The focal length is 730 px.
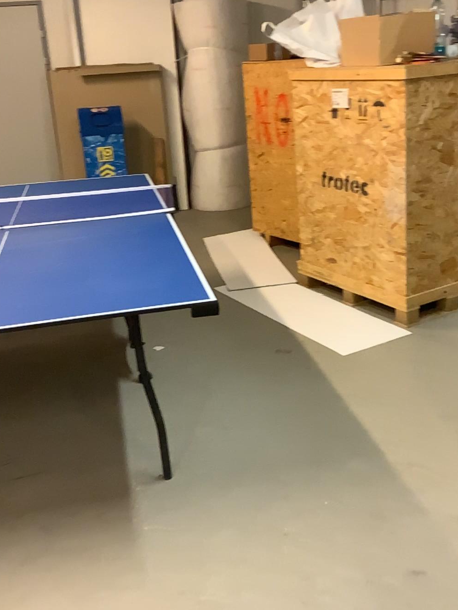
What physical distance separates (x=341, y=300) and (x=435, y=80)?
4.61 ft

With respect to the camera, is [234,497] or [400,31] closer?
[234,497]

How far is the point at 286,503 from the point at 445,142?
2.21 metres

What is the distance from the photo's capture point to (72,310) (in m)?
2.33

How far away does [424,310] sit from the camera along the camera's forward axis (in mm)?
4156

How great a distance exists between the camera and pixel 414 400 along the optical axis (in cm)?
318

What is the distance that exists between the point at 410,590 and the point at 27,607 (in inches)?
43.2

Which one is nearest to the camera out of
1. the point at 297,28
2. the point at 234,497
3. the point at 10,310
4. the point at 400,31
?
the point at 10,310

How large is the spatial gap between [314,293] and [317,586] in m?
2.55

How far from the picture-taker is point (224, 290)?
4.72m

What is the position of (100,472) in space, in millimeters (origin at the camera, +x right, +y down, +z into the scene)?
(-483, 631, 2847)

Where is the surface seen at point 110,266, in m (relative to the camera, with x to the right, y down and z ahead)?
(-0.45, -0.15, 2.79)

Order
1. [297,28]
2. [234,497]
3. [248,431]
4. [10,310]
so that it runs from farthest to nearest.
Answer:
1. [297,28]
2. [248,431]
3. [234,497]
4. [10,310]

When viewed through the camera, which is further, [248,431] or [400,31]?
[400,31]

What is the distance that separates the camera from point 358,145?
3935 mm

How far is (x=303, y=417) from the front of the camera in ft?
10.3

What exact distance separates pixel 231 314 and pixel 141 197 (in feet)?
3.28

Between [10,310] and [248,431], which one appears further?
[248,431]

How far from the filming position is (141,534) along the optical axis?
247cm

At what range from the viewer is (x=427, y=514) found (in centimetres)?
244

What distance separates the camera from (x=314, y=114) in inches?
168

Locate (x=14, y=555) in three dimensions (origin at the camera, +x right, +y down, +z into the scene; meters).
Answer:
(-0.68, 0.79, 2.43)

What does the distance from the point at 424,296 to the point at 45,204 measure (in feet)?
6.85
